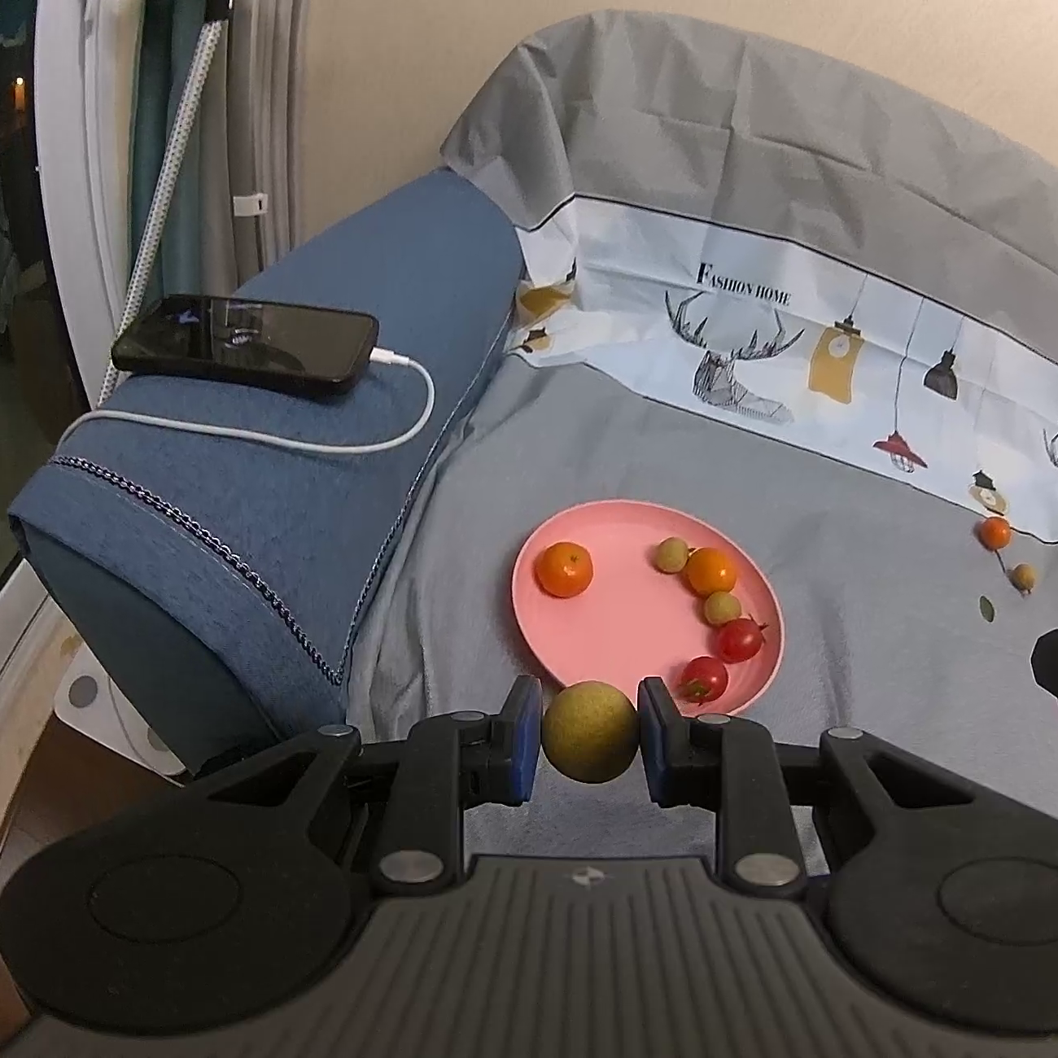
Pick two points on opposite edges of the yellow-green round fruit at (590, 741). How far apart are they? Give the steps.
Real size ≈ 2.2 cm
Endpoints: (590, 681), (590, 784)
Apparent size = 784 - 681 = 103 px
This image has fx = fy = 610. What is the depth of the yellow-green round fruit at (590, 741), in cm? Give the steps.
Distance = focal length * real size / apparent size = 610 * 2.2 / 103 = 13.0 cm
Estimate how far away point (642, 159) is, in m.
0.624
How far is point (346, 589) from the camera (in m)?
0.326
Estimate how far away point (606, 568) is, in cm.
46.2
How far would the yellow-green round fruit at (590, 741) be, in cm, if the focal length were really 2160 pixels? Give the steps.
Distance = focal length * real size / apparent size = 2160 * 2.2 / 103 = 46.1 cm
